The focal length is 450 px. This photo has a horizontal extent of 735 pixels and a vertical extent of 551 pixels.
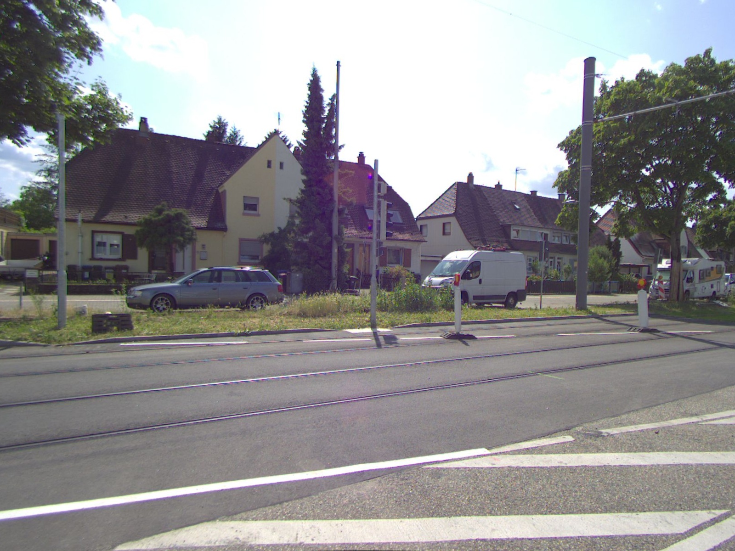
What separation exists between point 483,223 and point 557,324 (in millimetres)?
28009

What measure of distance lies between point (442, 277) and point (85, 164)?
21365 millimetres

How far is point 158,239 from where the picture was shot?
2256 cm

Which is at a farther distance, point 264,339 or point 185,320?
point 185,320

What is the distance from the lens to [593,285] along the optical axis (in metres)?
37.3

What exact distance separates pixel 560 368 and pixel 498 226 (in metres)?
35.4

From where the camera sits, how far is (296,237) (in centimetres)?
2465

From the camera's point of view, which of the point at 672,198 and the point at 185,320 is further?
the point at 672,198

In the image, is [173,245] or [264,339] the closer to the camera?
[264,339]

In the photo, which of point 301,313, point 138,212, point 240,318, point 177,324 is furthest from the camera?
point 138,212

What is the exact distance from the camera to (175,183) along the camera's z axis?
2770cm

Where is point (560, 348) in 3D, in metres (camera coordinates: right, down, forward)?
(3.93, 1.43, 9.19)

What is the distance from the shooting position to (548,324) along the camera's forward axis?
42.9 feet

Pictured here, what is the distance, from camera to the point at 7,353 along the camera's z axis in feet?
23.0

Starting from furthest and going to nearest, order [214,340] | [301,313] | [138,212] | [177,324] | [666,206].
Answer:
[666,206] → [138,212] → [301,313] → [177,324] → [214,340]

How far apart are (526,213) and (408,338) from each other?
39081mm

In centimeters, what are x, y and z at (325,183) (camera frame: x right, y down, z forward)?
(-223, -475, 2436)

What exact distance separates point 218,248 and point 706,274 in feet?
105

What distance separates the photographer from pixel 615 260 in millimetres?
44504

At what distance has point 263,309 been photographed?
43.6ft

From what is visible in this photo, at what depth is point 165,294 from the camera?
1318 centimetres

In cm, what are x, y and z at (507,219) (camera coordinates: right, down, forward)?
(1271, -491, 4103)

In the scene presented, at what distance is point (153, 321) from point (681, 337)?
498 inches
